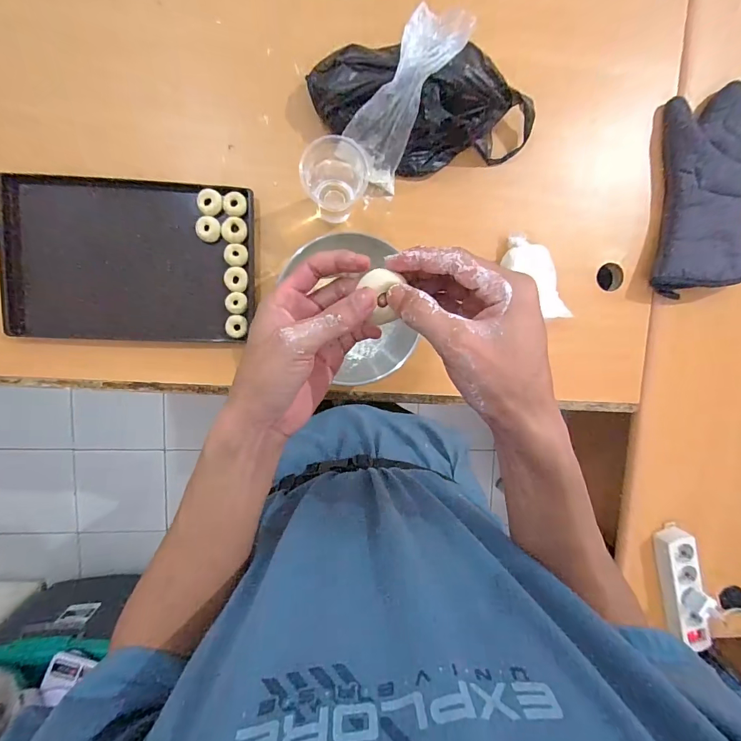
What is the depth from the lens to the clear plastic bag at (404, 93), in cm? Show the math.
Edges: (459, 9), (373, 186)
Real size across the line of sight: about 28.1 cm
Size in the image = sqrt((459 - 373)^2 + (186 - 9)^2) = 197 px
Focal length: about 390 px
Depth = focal length * real size / size in the image = 390 * 28.1 / 197 = 55.6 cm
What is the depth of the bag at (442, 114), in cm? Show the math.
Edges: (314, 110), (535, 107)
Real size across the line of sight: about 32.9 cm
Size in the image = sqrt((535 - 314)^2 + (110 - 107)^2) = 221 px
Depth = focal length * real size / size in the image = 390 * 32.9 / 221 = 58.1 cm
